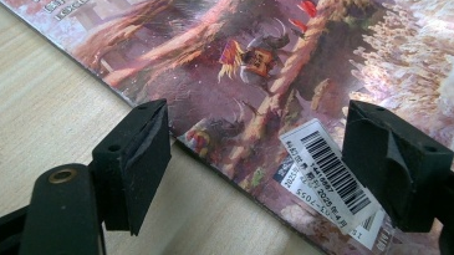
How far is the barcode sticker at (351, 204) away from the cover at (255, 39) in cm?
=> approximately 8.0 cm
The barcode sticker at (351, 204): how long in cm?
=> approximately 4.0 cm
